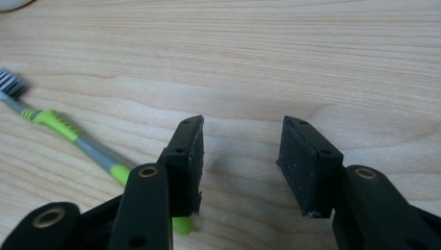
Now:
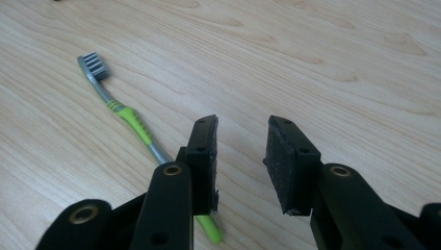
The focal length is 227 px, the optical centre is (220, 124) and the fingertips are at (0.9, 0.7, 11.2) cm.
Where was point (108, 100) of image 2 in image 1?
[22, 110]
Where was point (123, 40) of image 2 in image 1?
[39, 49]
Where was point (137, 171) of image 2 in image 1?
[73, 179]
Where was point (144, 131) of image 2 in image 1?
[68, 127]
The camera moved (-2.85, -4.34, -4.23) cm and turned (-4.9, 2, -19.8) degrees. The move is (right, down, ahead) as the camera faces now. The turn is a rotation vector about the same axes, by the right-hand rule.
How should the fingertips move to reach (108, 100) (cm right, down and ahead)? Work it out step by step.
Match in image 1: (22, 110)
Lens distortion: small
Corrected for the turn = (22, 110) rotated by (4.9, -2, 19.8) degrees = (24, 18)
Disparity in x = 24 − 108 = -84 px
Pixels from centre = 24 − 220 = -196 px
Depth = (focal length × move right − pixels from centre × move ahead) / disparity = (227 × (-2.85) − (-196) × (-4.23)) / (-84) = (-646.95 − 829.08) / (-84) = -1476.03 / (-84) = 17.6 cm
Right of the camera = (x − centre x) × depth / focal length = (108 − 220) × 17.6 / 227 = -8.7 cm
Down from the camera = (y − centre y) × depth / focal length = (100 − 124) × 17.6 / 227 = -1.9 cm
Offset = (right, down, depth) − fingertips = (-8.7, -1.9, 17.6) − (0.9, 0.7, 11.2) = (-9.6, -2.6, 6.4) cm
Between the fingers? no
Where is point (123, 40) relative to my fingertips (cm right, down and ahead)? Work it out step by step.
Match in image 1: (39, 49)
Lens distortion: small
Corrected for the turn = (39, 49) rotated by (4.9, -2, 19.8) degrees = (60, -39)
Disparity in y = -39 − 40 = -79 px
Pixels from centre = -39 − 124 = -163 px
Depth = (focal length × move down − pixels from centre × move ahead) / disparity = (227 × (-4.34) − (-163) × (-4.23)) / (-79) = (-985.18 − 689.49) / (-79) = -1674.67 / (-79) = 21.2 cm
Right of the camera = (x − centre x) × depth / focal length = (123 − 220) × 21.2 / 227 = -9.1 cm
Down from the camera = (y − centre y) × depth / focal length = (40 − 124) × 21.2 / 227 = -7.8 cm
Offset = (right, down, depth) − fingertips = (-9.1, -7.8, 21.2) − (0.9, 0.7, 11.2) = (-10.0, -8.5, 10.0) cm
Between the fingers? no
